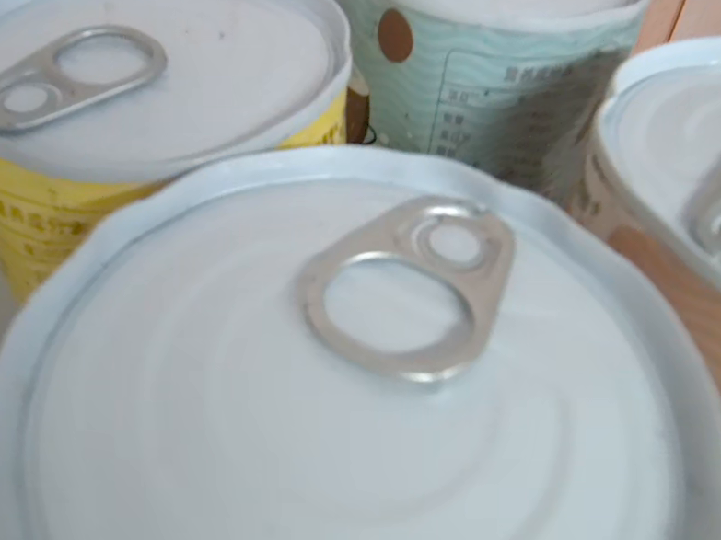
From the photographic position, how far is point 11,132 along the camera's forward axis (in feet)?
0.307

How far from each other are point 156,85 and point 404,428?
0.238 ft

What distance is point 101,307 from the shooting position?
6.8 centimetres

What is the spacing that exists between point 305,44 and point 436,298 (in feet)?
0.211

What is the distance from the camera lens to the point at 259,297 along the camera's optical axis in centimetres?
7.2

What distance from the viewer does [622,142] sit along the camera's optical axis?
0.333ft

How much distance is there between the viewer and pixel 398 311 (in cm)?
7.2

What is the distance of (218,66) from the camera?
0.110 metres

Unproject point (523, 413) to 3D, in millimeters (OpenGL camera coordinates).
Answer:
(17, -14, -65)

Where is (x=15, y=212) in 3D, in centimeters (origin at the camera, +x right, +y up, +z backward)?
(-5.4, 0.8, -9.4)

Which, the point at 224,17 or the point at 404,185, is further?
the point at 224,17

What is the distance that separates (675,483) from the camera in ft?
0.201

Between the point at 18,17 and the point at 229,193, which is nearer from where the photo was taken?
the point at 229,193

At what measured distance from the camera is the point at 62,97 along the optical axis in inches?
3.93

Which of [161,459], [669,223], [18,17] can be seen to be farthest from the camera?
[18,17]

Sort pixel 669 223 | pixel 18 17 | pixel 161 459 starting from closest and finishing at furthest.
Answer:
pixel 161 459, pixel 669 223, pixel 18 17

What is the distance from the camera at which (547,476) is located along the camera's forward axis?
0.060 metres

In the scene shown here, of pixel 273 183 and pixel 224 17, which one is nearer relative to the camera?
pixel 273 183

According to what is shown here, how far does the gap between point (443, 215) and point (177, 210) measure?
3.5cm

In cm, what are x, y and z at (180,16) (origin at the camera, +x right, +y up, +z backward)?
(-3.6, 4.6, -12.2)

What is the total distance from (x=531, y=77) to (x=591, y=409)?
0.085 m

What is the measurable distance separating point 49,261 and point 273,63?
5.0 cm
